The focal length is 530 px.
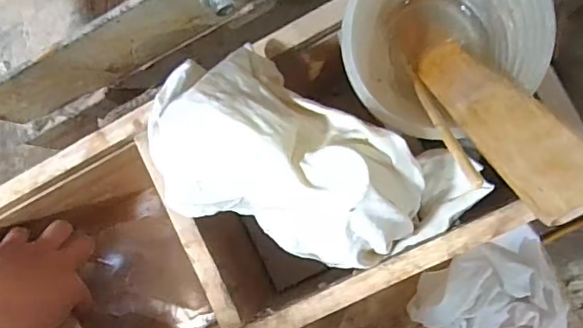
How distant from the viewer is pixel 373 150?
0.943 feet

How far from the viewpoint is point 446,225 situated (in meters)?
0.347

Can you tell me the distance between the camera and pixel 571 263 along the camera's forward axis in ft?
3.329

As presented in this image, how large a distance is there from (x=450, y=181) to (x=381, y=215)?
9.7 cm

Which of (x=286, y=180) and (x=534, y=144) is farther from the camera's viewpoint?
(x=286, y=180)

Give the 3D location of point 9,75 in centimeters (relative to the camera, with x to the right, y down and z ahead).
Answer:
(-17.0, -5.3, 31.7)

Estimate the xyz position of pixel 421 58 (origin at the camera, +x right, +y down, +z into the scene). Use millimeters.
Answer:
(90, -72, 376)

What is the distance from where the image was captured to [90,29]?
1.024 ft

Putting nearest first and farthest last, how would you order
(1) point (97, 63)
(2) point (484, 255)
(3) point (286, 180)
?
(3) point (286, 180) → (1) point (97, 63) → (2) point (484, 255)

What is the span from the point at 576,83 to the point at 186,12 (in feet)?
3.031

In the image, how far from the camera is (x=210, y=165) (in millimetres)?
305

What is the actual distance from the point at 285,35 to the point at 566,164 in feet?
0.662

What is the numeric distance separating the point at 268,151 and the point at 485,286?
30.0 centimetres

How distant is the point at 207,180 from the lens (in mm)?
313

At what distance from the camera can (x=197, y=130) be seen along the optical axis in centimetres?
29.7

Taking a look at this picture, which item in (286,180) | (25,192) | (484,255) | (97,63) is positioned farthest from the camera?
(484,255)

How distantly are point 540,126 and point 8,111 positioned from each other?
32.6 cm

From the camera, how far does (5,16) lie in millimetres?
406

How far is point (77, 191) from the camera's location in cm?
47.5

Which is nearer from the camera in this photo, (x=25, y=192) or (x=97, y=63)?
(x=97, y=63)

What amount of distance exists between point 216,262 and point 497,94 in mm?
213

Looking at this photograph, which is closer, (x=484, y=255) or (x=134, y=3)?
(x=134, y=3)

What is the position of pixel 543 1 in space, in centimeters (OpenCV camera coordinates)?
(13.4, -8.6, 29.3)
